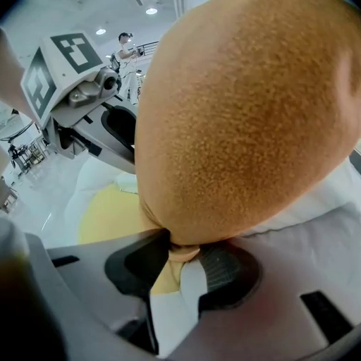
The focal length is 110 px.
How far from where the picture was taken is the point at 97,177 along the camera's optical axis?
41.3cm

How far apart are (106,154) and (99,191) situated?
15.35 inches

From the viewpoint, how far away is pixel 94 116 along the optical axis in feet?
0.297

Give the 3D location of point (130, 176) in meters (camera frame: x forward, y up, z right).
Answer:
(0.360, 0.013, -0.179)

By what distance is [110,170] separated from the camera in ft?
1.393

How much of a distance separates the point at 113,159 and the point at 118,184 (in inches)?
12.41

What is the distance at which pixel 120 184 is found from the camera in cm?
37.3

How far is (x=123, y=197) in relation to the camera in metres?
0.342

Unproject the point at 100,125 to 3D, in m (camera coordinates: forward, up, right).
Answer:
(0.093, 0.059, -0.088)

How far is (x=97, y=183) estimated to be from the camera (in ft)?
1.331

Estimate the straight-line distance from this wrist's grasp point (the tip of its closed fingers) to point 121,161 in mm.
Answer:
98

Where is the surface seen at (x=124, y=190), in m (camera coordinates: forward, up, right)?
(0.362, -0.037, -0.203)

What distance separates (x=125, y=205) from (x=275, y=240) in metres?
0.375

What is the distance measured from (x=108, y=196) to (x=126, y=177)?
0.099 meters

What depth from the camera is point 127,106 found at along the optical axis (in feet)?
0.431

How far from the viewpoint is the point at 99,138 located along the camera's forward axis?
90 millimetres

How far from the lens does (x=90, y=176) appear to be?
41.7cm

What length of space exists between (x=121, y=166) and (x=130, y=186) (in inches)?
10.26

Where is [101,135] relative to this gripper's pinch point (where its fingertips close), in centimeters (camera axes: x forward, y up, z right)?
(-1.5, 9.7, -8.1)

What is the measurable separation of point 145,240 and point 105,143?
10.1cm
